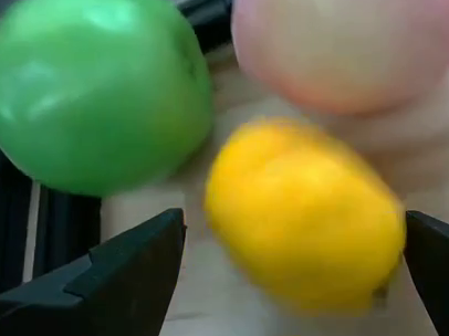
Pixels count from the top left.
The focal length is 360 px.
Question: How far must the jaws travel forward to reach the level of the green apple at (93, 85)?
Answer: The remaining forward travel before the fingers are even with the green apple at (93, 85) is 0.6 inches.

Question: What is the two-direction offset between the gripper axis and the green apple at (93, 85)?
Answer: The sideways and vertical offset from the gripper's axis to the green apple at (93, 85) is 2.5 inches left and 1.6 inches up.

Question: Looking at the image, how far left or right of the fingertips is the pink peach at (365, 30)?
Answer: The sideways correction needed to align the end effector with the pink peach at (365, 30) is 0.6 inches right.

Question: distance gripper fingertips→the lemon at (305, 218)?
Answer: The lemon at (305, 218) is located 1.0 inches from the end effector's fingertips.

